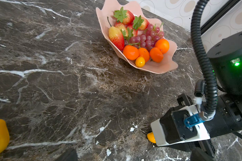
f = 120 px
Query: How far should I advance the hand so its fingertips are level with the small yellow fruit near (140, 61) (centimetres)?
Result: Something like 23.5 cm.
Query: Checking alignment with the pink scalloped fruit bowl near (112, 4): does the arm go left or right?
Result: The pink scalloped fruit bowl near (112, 4)? left.
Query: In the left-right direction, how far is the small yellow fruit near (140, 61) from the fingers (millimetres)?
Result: 21 mm to the right, roughly.
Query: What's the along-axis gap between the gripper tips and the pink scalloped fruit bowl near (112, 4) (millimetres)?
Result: Approximately 317 mm.
